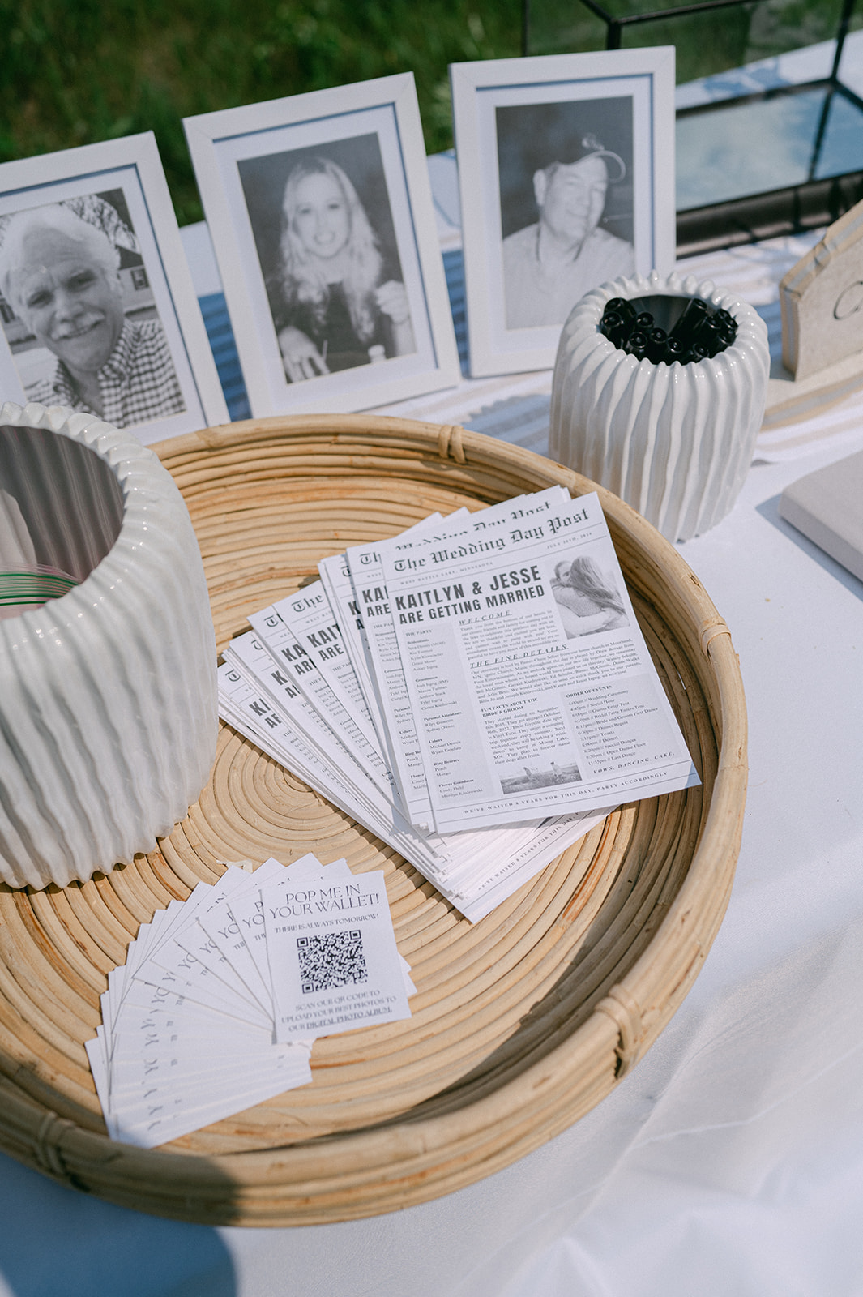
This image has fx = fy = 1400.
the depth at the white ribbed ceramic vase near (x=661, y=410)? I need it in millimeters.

754 mm

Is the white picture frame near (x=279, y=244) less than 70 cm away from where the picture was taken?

no

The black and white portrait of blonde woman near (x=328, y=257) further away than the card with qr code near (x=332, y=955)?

yes

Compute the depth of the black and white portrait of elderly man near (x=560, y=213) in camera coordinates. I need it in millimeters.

908 mm

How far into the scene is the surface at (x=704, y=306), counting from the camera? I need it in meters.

0.789 m

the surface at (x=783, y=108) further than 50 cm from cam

yes

